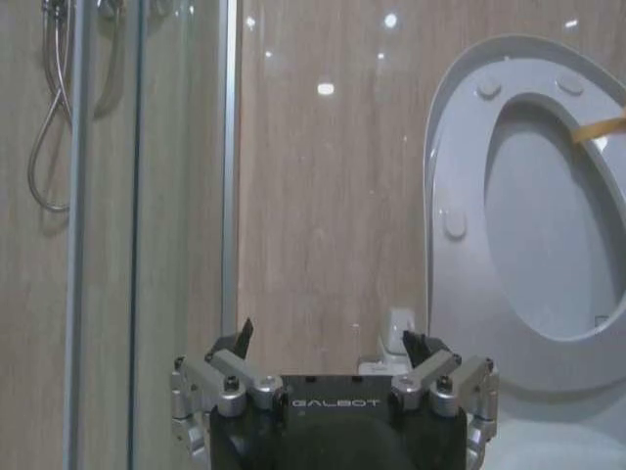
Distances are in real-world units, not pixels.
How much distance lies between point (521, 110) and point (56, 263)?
1115 mm

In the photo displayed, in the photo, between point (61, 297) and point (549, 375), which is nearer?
point (549, 375)

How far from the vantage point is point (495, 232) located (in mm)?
529

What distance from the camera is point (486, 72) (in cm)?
55.2

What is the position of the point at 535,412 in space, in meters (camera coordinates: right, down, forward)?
(0.340, 0.198, 0.481)

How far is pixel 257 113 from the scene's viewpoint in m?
0.828

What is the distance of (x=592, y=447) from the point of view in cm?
45.5

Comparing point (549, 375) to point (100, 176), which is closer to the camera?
point (549, 375)

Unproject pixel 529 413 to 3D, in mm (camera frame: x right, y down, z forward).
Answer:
(331, 200, 482)

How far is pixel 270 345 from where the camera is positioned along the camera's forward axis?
0.769m

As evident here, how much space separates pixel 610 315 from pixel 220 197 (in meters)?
0.771

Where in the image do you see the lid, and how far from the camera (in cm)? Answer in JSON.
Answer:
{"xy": [547, 236], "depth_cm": 52.2}

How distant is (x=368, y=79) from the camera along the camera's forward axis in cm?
82.4

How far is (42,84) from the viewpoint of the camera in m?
0.874

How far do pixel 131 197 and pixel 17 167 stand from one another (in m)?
0.704

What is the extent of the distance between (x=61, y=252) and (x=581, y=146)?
3.822 ft

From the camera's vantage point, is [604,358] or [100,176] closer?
[604,358]

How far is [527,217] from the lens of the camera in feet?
1.738
